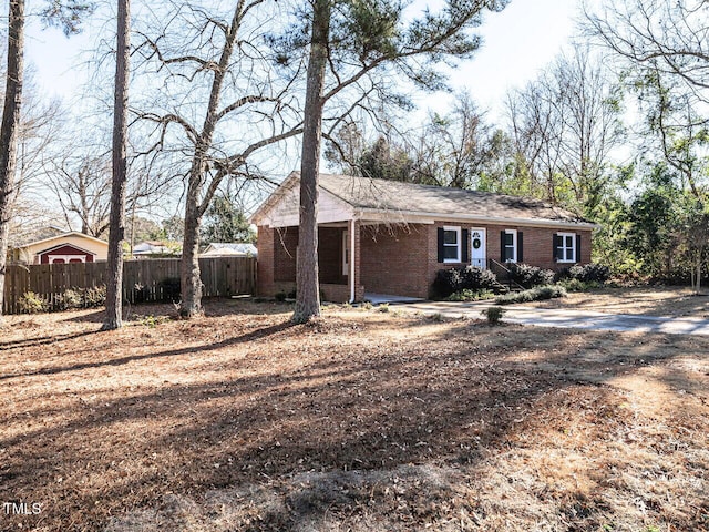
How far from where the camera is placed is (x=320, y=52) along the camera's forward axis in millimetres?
8938

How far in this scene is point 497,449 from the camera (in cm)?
371

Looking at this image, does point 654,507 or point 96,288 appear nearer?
point 654,507

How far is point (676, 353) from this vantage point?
23.1 feet

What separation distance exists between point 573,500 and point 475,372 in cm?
287

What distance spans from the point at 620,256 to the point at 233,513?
24.8 meters

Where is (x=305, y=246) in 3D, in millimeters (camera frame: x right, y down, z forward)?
(-987, -388, 9852)

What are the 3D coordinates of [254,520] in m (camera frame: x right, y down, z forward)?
(-0.57, 1.44, 2.80)

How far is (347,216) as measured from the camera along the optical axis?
15.2 metres

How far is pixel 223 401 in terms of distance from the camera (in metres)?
4.95

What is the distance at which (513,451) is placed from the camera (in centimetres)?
369

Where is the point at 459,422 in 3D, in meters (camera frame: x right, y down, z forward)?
(0.90, 1.35, 4.25)

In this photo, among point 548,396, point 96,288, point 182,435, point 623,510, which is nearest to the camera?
point 623,510

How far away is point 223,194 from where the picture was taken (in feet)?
32.8

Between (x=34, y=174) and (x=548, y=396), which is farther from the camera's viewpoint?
(x=34, y=174)

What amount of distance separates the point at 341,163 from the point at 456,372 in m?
8.03

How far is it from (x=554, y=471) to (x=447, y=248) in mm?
13696

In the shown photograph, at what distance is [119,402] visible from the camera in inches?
196

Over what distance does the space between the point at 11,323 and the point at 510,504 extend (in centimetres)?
1241

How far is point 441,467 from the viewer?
11.3ft

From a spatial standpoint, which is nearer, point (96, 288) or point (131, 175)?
point (131, 175)

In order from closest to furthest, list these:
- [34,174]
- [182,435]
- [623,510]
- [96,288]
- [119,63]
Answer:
[623,510] < [182,435] < [119,63] < [96,288] < [34,174]

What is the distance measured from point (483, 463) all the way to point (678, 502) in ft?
3.86
